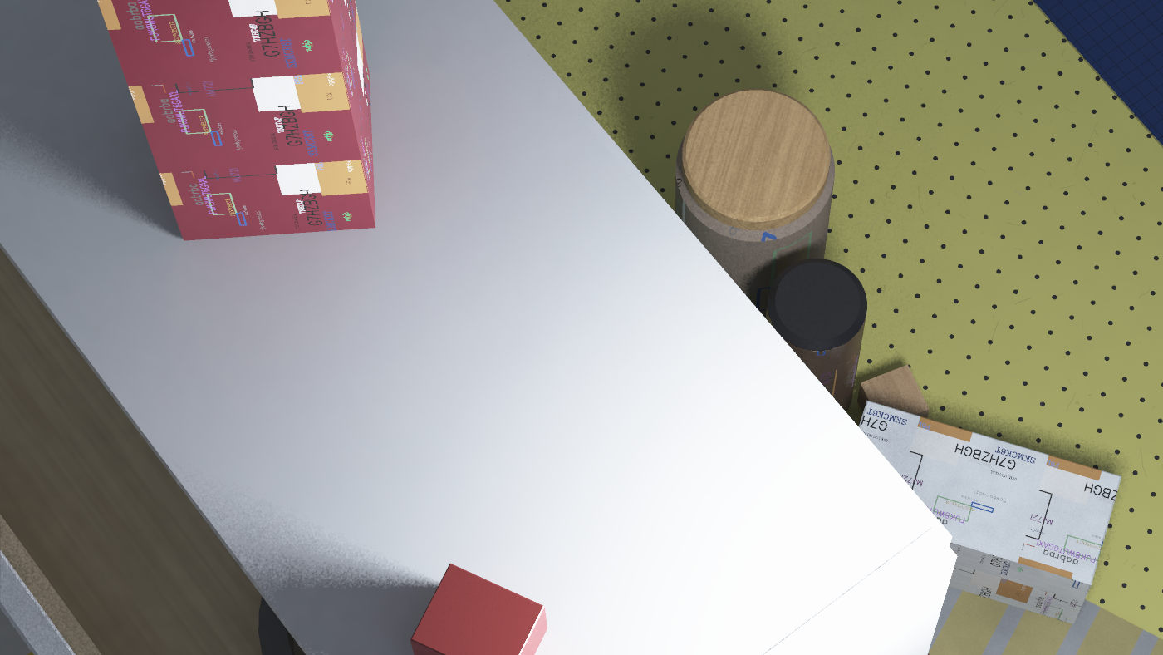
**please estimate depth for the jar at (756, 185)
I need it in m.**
1.57

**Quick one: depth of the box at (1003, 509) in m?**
1.58

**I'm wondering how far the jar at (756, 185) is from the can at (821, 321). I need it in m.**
0.08

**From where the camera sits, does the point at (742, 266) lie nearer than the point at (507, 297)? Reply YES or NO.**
NO

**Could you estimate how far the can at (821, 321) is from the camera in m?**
1.56

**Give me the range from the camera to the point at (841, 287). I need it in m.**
1.57

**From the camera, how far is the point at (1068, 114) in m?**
1.75

